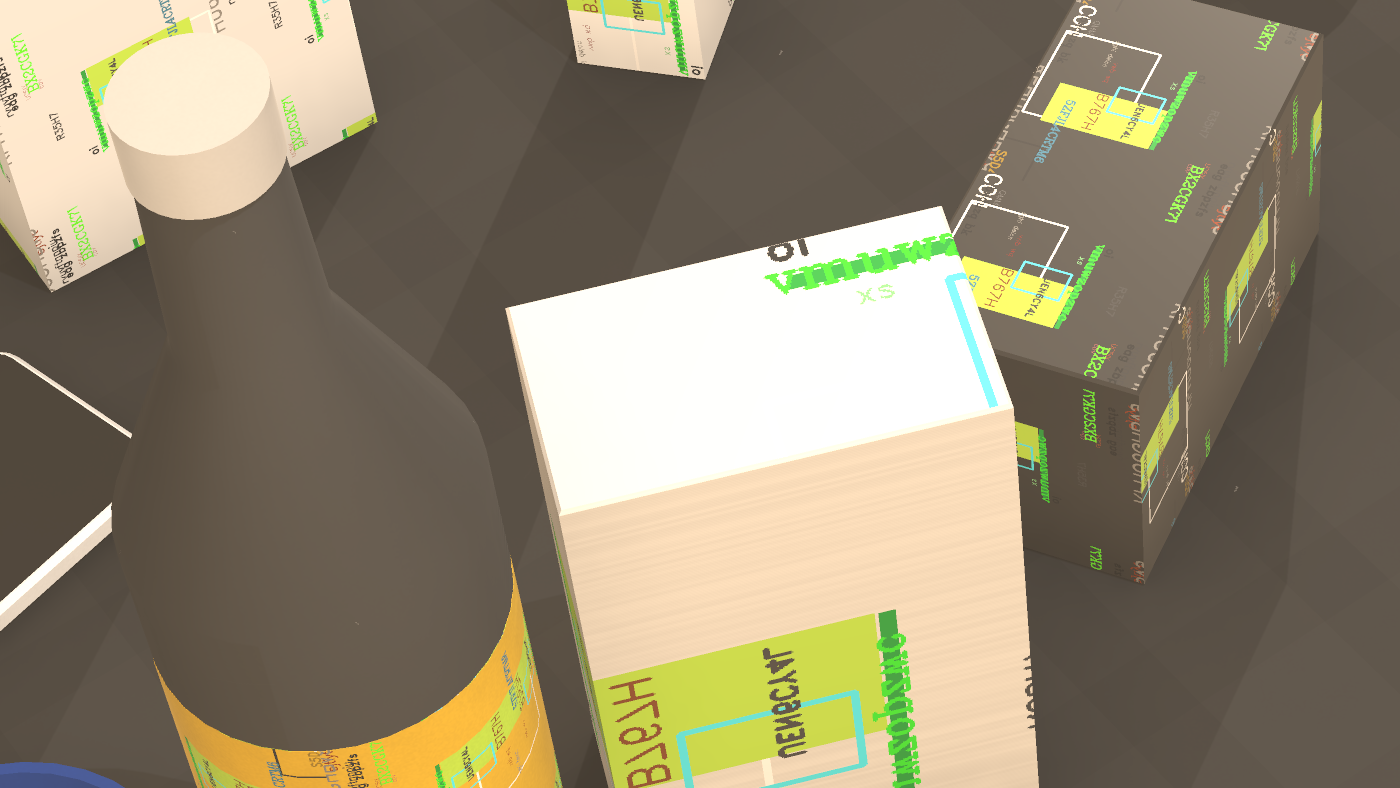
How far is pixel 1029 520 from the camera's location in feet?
3.349

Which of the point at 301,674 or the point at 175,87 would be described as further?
the point at 301,674

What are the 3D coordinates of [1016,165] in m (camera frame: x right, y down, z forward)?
(0.077, -0.056, 1.012)

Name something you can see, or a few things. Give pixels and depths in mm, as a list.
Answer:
- bottle [301, 482]: 786 mm

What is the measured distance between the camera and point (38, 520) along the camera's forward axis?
1.058 metres

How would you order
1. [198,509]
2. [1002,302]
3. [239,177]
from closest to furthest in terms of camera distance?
1. [239,177]
2. [198,509]
3. [1002,302]

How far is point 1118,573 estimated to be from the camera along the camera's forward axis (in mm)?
1021

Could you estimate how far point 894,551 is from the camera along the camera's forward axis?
0.884 metres

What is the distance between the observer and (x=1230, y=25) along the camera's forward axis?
1.034 meters

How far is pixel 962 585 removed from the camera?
89.9 cm

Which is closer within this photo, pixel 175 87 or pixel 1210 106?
pixel 175 87

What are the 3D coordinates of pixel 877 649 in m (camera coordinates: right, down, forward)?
(0.039, 0.056, 0.909)

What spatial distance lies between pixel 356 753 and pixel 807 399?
0.393ft

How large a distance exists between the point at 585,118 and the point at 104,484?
6.85 inches

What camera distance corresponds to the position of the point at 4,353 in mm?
1096

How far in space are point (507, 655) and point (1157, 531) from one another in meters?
0.227

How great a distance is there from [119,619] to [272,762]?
0.220 m

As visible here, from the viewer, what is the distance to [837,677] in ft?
2.999
